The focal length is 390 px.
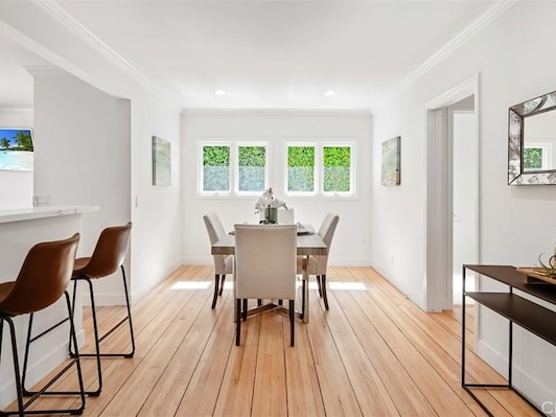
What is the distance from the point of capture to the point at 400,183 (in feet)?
16.0

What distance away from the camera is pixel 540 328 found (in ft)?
6.01

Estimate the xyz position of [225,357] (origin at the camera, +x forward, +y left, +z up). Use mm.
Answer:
(2857, 388, -1098)

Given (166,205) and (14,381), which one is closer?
(14,381)

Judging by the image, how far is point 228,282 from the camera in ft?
17.6

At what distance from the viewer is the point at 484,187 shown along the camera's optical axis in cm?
288

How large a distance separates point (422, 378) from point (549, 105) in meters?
1.82

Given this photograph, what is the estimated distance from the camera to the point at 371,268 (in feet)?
20.6

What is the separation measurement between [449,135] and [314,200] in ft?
8.97

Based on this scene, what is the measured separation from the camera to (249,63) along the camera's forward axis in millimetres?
3935

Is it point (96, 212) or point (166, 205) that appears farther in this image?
point (166, 205)

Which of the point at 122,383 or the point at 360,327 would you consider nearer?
the point at 122,383

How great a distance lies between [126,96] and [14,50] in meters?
1.03

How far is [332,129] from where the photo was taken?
641cm

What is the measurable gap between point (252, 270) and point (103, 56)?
7.70 feet

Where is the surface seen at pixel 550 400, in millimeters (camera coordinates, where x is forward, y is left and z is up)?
(2133, -1493, -1055)

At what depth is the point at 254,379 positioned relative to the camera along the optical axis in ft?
8.27

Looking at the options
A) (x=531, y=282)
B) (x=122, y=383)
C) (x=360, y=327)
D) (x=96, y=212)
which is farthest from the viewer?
(x=96, y=212)

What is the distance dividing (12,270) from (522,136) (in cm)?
315

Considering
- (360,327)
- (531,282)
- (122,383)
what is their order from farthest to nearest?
(360,327) > (122,383) > (531,282)

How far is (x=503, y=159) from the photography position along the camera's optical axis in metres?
2.64

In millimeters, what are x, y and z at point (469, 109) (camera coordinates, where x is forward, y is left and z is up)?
(4152, -2048, 1061)

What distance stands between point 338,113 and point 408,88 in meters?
1.82
